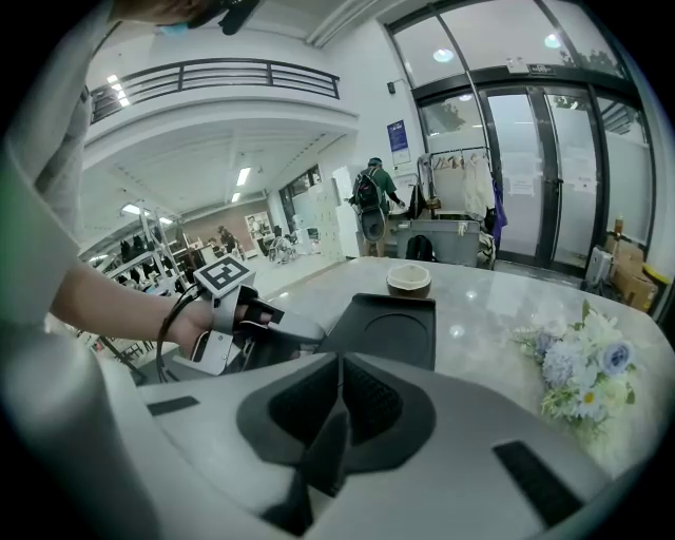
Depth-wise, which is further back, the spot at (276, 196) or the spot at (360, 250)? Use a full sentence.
Of the spot at (276, 196) and the spot at (360, 250), the camera is farther from the spot at (276, 196).
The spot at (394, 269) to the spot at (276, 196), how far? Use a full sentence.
The estimated distance from the spot at (276, 196) to the spot at (394, 269) is 551 cm.
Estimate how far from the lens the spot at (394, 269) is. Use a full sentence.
From the lens, the spot at (394, 269) is about 37 cm away.
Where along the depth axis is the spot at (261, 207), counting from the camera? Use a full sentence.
Relative to the camera, the spot at (261, 207) sits at a depth of 448 cm.
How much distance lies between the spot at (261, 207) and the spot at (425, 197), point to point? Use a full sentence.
Going straight from the spot at (261, 207) to the spot at (425, 197) covers 458 cm.
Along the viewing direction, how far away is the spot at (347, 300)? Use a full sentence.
The distance between the lens and the spot at (347, 300) is 41 cm.
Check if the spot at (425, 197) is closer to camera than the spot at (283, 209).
yep
